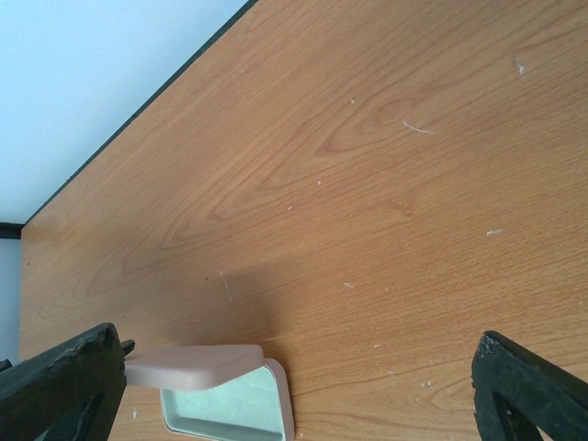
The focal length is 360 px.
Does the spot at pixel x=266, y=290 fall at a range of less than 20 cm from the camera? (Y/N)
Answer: N
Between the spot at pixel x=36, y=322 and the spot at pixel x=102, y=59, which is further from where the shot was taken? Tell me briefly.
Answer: The spot at pixel x=36, y=322 is deeper.
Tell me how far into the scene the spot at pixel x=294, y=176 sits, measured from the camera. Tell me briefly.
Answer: I'd estimate 31 cm.
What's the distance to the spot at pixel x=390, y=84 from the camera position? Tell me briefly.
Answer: 26 cm from the camera.
